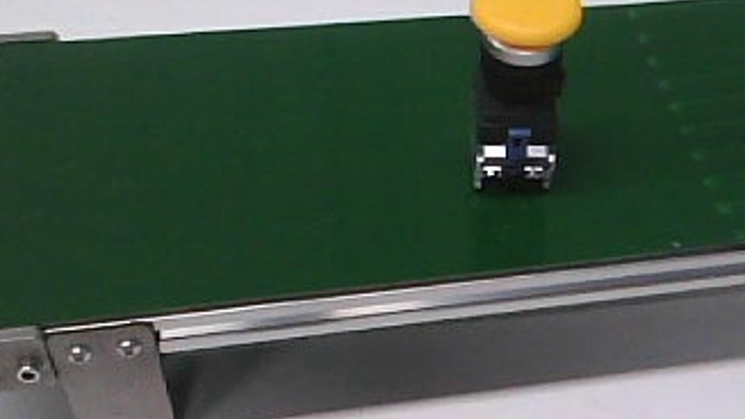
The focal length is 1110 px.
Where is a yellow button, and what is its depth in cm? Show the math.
Pixel: (527, 10)
Edges: (470, 10), (582, 10)
Size in the image = 582 - 470 = 112 px
True size: about 3.7 cm
Depth = focal length * true size / size in the image = 1110 * 3.7 / 112 = 36.7 cm
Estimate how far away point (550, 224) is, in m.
0.41
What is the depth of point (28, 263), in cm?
38.1
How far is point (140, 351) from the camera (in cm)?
37.6
